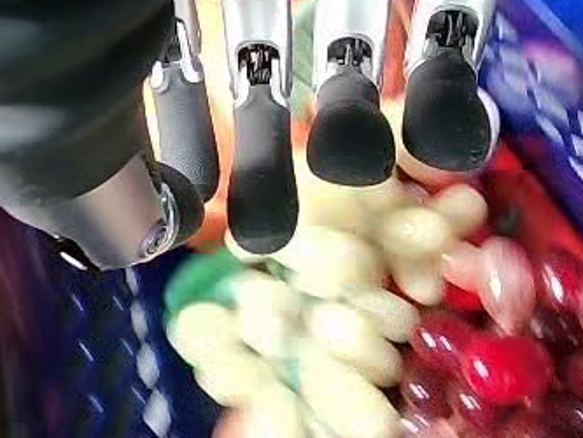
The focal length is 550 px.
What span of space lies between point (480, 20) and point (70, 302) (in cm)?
24.7

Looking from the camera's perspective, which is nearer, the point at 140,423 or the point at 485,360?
the point at 485,360

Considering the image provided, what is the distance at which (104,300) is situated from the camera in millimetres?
311

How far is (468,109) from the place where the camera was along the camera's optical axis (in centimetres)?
11.5

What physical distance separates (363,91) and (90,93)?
9.3 cm

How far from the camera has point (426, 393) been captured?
0.226 metres

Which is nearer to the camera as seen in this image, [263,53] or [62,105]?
[62,105]

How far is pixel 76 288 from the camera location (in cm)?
30.0

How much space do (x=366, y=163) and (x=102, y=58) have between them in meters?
0.083

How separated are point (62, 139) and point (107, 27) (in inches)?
0.57

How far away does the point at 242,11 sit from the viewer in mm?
128

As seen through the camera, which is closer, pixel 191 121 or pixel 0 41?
pixel 0 41

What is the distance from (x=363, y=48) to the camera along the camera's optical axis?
148 millimetres

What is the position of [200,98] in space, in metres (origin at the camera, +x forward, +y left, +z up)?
(0.147, 0.024, 0.032)

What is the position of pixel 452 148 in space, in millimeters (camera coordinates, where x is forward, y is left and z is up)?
(114, -33, 14)

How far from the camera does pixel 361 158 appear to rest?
13.6 centimetres

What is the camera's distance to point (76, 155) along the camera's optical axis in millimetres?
70

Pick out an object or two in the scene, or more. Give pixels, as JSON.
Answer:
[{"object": "green grapes", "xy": [328, 330]}]
